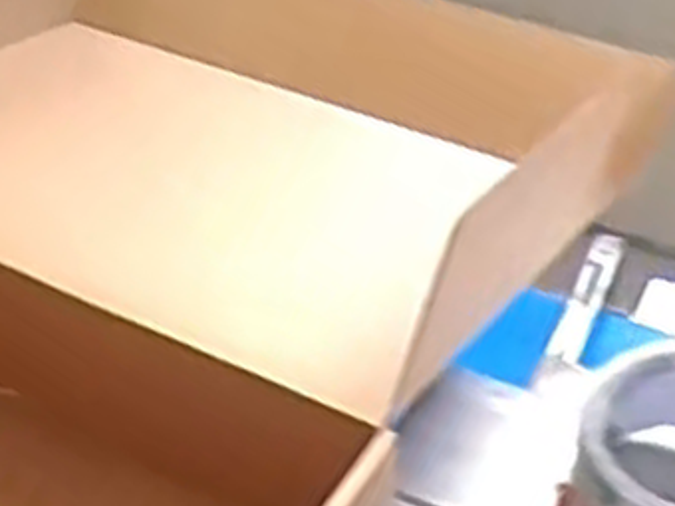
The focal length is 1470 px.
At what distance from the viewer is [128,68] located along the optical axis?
80.7cm

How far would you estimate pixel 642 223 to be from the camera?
1950mm

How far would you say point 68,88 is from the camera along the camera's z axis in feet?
2.57

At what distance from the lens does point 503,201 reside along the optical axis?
1.854 feet

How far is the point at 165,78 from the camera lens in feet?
2.63
